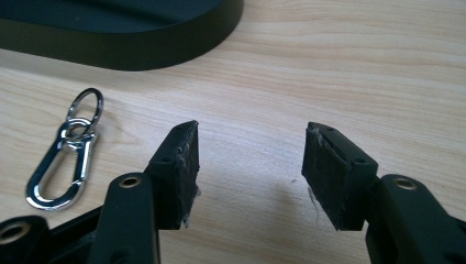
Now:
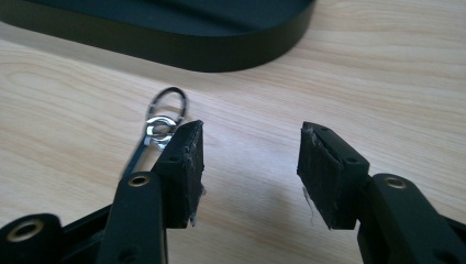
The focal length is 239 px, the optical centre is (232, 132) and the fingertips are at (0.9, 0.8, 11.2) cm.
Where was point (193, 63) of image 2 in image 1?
[120, 62]
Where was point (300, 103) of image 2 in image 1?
[226, 96]
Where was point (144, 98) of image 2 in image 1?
[66, 101]
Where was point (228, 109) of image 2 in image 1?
[152, 106]
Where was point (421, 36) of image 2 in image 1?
[349, 24]
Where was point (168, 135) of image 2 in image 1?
[85, 137]
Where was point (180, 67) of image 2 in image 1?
[105, 67]
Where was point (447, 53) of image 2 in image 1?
[373, 38]
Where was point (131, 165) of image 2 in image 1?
[39, 171]
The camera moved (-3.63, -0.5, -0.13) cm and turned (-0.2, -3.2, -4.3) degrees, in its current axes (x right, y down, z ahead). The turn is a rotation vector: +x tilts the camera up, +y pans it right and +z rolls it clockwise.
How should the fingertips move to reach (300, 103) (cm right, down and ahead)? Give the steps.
Same point in image 1: (226, 96)
Lens distortion: small
Corrected for the turn = (226, 96) rotated by (0.2, 3.2, 4.3) degrees = (242, 95)
Parallax in x = 242 − 300 = -58 px
Pixels from centre = 242 − 232 = 10 px
Depth = (focal length × move right − pixels from centre × move ahead) ÷ parallax = (239 × (-3.63) − 10 × (-0.13)) ÷ (-58) = (-867.57 − (-1.3)) ÷ (-58) = -866.27 ÷ (-58) = 14.9 cm
Right of the camera = (x − centre x) × depth ÷ focal length = (300 − 232) × 14.9 ÷ 239 = 4.2 cm
Down from the camera = (y − centre y) × depth ÷ focal length = (103 − 132) × 14.9 ÷ 239 = -1.8 cm
From the fingertips = (right, down, depth) − fingertips = (4.2, -1.8, 14.9) − (0.9, 0.8, 11.2) = (3.3, -2.6, 3.7) cm
Between the fingers? no
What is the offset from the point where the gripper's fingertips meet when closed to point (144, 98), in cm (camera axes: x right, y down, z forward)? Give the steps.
Same point in image 1: (66, 101)
Lens distortion: small
Corrected for the turn = (66, 101) rotated by (0.2, 3.2, 4.3) degrees = (88, 90)
Parallax in x = 88 − 144 = -56 px
Pixels from centre = 88 − 232 = -144 px
Depth = (focal length × move right − pixels from centre × move ahead) ÷ parallax = (239 × (-3.63) − (-144) × (-0.13)) ÷ (-56) = (-867.57 − 18.72) ÷ (-56) = -886.29 ÷ (-56) = 15.8 cm
Right of the camera = (x − centre x) × depth ÷ focal length = (144 − 232) × 15.8 ÷ 239 = -5.8 cm
Down from the camera = (y − centre y) × depth ÷ focal length = (98 − 132) × 15.8 ÷ 239 = -2.2 cm
From the fingertips = (right, down, depth) − fingertips = (-5.8, -2.2, 15.8) − (0.9, 0.8, 11.2) = (-6.7, -3.0, 4.6) cm
Between the fingers? no
